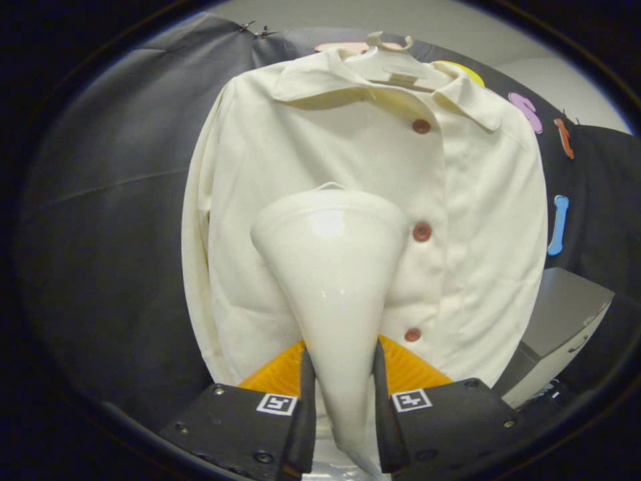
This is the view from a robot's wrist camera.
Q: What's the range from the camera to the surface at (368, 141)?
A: The depth is 157 mm.
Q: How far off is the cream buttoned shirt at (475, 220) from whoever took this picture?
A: Close to 154 mm.
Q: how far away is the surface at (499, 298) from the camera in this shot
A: Approximately 156 mm.
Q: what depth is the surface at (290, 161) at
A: Maybe 166 mm.
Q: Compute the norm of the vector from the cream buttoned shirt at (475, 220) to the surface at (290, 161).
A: 167 mm
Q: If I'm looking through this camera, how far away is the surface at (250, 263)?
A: About 175 mm.
